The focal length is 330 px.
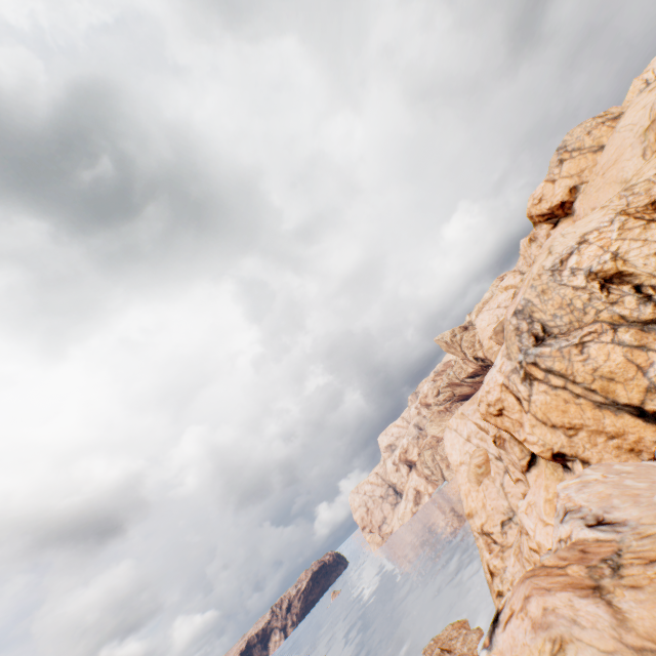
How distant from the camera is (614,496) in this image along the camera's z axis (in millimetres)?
12859

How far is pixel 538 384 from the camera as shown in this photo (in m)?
27.1

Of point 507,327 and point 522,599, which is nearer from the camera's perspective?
point 522,599

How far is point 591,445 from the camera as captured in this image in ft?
82.6

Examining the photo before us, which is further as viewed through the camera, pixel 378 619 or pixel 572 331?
pixel 378 619

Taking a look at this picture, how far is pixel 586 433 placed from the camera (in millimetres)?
25266

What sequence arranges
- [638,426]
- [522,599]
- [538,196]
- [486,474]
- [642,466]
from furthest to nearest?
[486,474], [538,196], [638,426], [642,466], [522,599]

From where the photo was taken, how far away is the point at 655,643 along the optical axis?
7191 mm

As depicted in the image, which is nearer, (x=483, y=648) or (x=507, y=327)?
(x=483, y=648)

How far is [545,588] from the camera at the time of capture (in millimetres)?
9781

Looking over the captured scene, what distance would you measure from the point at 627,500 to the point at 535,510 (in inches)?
902

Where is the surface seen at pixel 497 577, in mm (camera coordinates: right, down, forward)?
(22385, 32934, 43281)

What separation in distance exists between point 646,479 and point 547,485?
20266mm

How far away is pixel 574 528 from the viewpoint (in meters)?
12.4

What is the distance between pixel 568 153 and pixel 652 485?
147 feet

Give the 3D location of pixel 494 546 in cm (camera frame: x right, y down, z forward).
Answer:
(2376, 3121, 4678)

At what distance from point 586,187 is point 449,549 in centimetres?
7741

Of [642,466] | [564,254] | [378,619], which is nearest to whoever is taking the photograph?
[642,466]

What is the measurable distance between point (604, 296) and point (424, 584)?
245 feet

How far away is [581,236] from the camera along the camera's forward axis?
995 inches

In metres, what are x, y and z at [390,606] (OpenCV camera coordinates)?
(14.71, 66.02, 77.81)

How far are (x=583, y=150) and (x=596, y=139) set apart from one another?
1415 mm

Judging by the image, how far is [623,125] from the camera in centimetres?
3033
